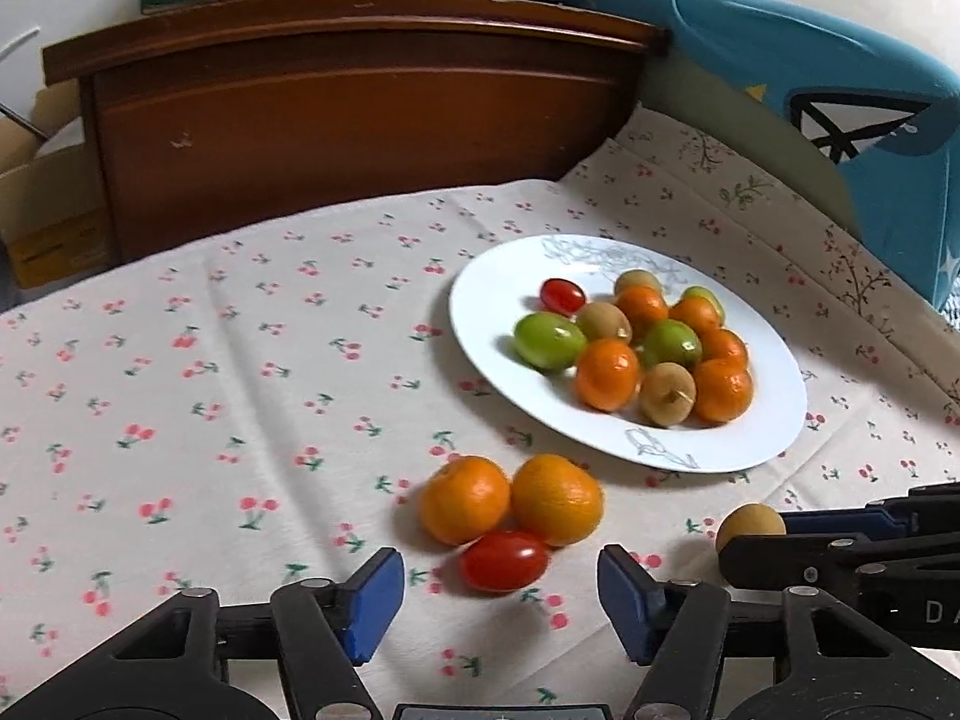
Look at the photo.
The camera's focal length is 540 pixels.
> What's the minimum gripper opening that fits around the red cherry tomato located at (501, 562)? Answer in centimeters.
Probably around 2.1cm.
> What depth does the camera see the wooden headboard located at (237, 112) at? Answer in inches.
About 11.7in.
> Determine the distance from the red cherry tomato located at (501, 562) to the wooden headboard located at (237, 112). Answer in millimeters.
~341mm
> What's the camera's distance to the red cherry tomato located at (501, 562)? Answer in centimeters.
17.5cm from the camera.
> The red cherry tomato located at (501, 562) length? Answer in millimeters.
30mm, roughly.
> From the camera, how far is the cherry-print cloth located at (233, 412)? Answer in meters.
Its depth is about 0.219m.
